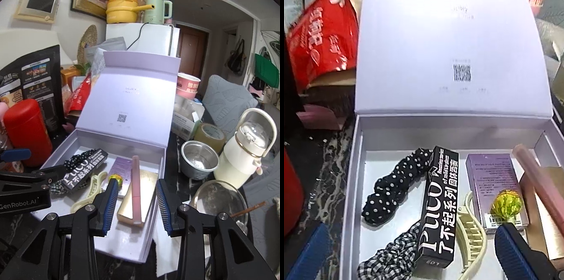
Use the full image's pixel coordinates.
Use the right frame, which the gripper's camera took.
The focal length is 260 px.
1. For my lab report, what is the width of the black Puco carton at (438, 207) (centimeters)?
2.9
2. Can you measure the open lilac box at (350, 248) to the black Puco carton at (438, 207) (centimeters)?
7.8
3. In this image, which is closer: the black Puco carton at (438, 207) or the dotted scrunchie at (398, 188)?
black Puco carton
